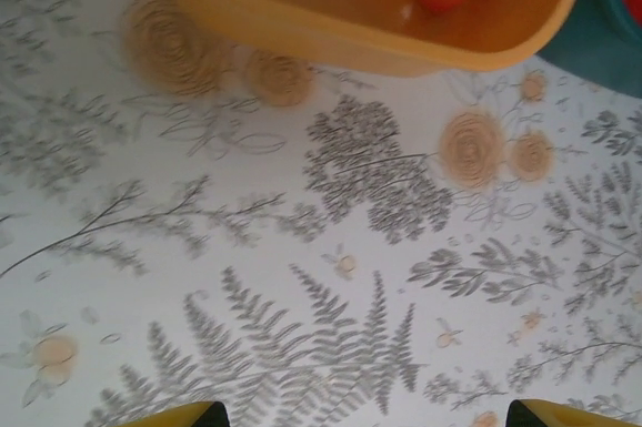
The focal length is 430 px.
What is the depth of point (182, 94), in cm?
17.3
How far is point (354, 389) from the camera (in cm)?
22.2
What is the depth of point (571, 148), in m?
0.257
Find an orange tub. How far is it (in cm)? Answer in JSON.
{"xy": [385, 34], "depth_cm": 13.3}
